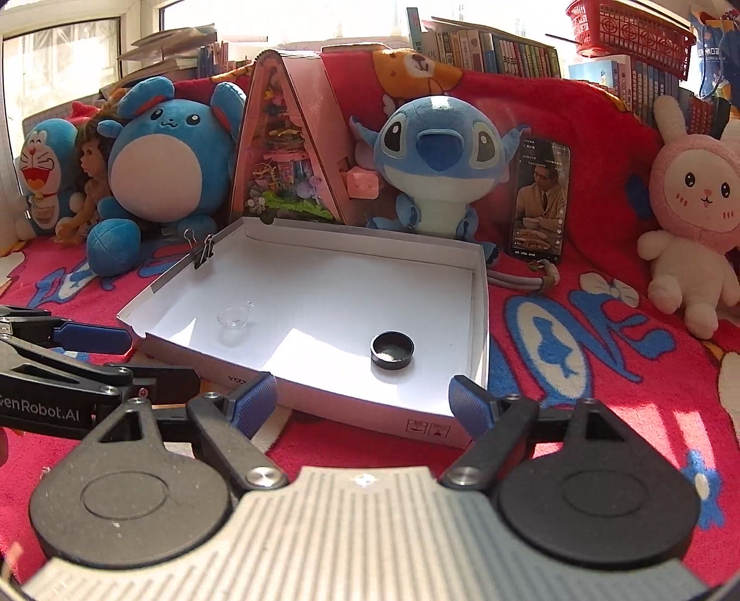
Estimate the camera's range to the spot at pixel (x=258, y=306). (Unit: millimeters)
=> 320 mm.
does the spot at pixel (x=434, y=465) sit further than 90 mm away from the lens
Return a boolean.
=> True
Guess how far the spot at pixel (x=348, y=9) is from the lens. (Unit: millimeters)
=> 525 mm.
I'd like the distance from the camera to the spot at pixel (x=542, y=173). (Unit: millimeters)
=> 386 mm.
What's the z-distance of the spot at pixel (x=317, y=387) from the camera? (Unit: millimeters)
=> 203 mm.
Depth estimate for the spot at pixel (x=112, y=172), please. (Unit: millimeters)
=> 362 mm.
